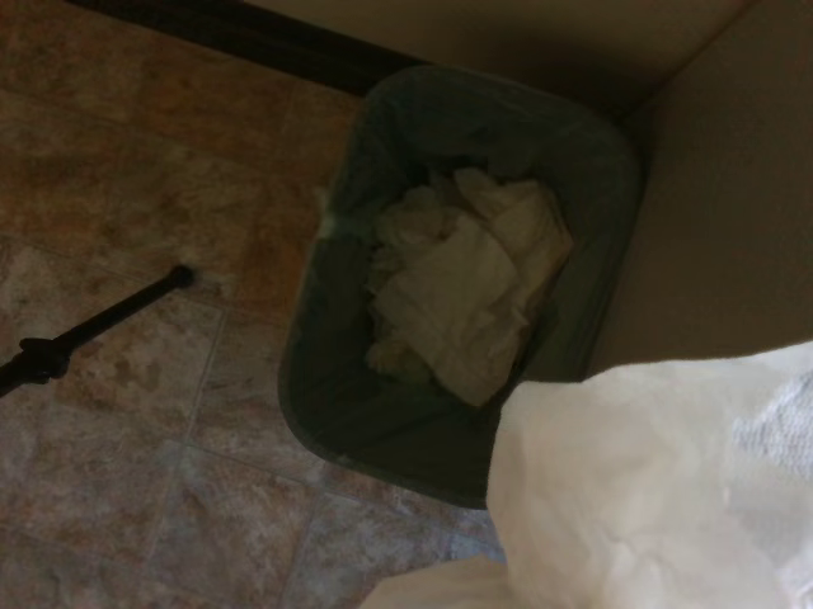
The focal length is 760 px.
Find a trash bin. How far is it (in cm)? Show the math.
Position in the image: (441, 119)
Endpoints: (391, 483), (523, 87)
Apparent size = √((523 - 391)² + (483 - 87)²) = 417 px
Real size ≈ 37.2 cm
Distance from the camera = focal length × real size / apparent size = 760 × 37.2 / 417 = 67.8 cm
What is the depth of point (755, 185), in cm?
45.1
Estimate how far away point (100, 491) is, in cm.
110.2
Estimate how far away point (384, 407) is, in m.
0.801
